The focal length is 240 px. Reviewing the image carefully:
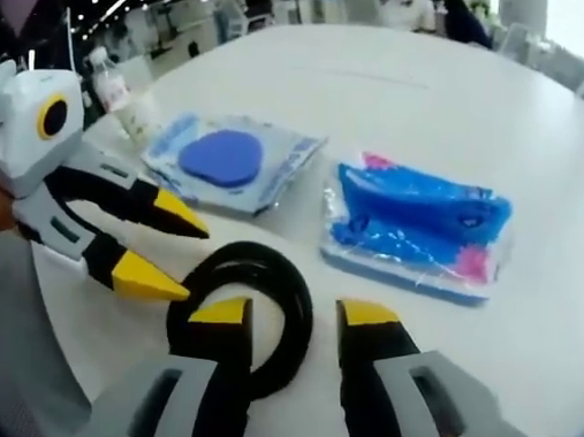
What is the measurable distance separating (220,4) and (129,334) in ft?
11.608

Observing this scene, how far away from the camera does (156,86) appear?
54.8cm

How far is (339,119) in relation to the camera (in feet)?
0.937

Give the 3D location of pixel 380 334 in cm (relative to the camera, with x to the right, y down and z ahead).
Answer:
(3.4, 4.6, 8.4)

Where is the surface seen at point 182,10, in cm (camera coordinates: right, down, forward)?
(-228.1, -418.0, 326.3)

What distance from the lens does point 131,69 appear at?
1448mm

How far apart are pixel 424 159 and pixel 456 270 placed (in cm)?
13.0

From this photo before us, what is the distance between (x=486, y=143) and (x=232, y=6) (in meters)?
3.236

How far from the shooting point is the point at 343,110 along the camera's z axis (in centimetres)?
29.7

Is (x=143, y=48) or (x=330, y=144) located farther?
(x=143, y=48)

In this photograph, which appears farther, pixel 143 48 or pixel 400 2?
pixel 143 48

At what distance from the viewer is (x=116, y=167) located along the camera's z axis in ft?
0.487

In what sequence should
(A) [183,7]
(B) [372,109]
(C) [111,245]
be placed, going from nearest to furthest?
(C) [111,245] → (B) [372,109] → (A) [183,7]

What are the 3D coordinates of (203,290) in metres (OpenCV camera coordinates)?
(-0.064, 0.053, 0.165)

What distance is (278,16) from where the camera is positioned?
2.680 m

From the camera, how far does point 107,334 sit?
0.486 ft

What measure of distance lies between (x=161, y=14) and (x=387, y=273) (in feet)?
19.262

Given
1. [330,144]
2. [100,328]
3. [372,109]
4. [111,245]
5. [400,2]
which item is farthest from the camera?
[400,2]

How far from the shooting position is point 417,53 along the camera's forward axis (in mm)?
456

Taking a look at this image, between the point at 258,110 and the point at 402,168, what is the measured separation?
22.9 centimetres

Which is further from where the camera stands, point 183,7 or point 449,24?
point 183,7

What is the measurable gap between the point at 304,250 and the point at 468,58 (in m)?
0.730

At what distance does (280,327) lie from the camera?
148mm
